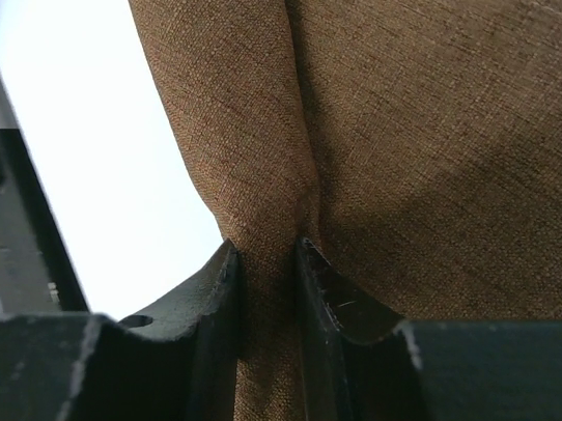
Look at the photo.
How far away does point (x=344, y=242) sit from the point where this was shot?
[A] 0.256 m [B] 0.155 m [C] 0.094 m
[B] 0.155 m
Give me the range from the camera to point (x=84, y=69).
[A] 0.248 m [B] 0.528 m [C] 0.116 m
[A] 0.248 m
Checking: how far is point (x=84, y=69) from point (x=33, y=45)?
[A] 0.071 m [B] 0.043 m [C] 0.026 m
[A] 0.071 m
From the camera's point of view, is point (x=368, y=125) or point (x=18, y=59) farther away?
[A] point (x=18, y=59) [B] point (x=368, y=125)
[A] point (x=18, y=59)
What's the distance from my viewpoint to point (x=551, y=261)?
[A] 0.118 m [B] 0.059 m
[A] 0.118 m
depth from camera for point (x=347, y=320)
[A] 0.137 m [B] 0.250 m [C] 0.075 m
[C] 0.075 m
Point (x=33, y=45) is how far from the camera?
[A] 0.129 m [B] 0.282 m
[B] 0.282 m
